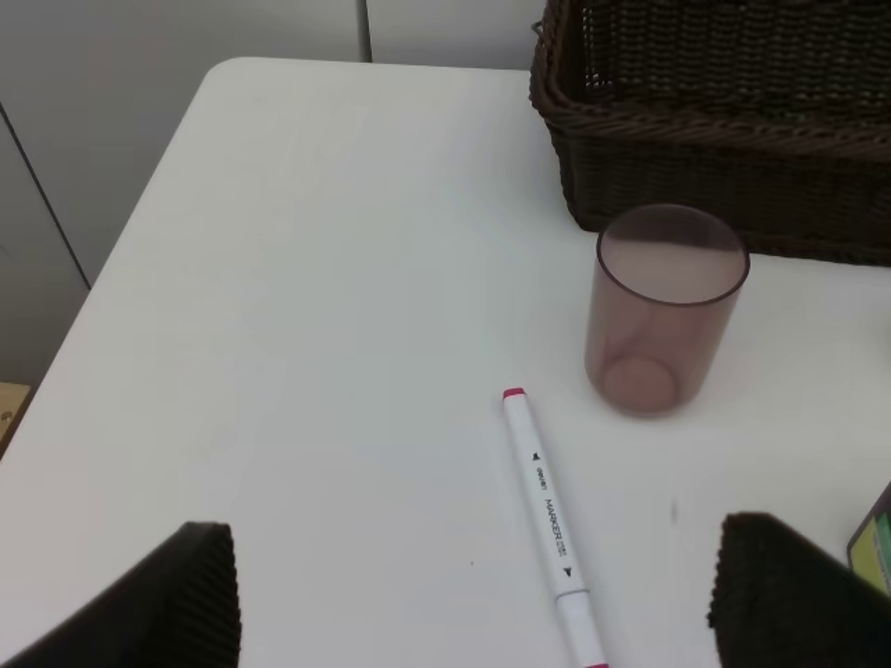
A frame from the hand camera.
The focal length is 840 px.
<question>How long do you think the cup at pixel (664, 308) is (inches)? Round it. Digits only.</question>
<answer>4</answer>
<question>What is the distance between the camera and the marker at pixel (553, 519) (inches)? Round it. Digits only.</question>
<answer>14</answer>
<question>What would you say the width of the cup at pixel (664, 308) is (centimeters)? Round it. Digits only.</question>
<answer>6</answer>
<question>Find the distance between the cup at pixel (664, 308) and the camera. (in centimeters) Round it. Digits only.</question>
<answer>34</answer>
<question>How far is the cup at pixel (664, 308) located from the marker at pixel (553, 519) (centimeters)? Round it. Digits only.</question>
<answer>10</answer>
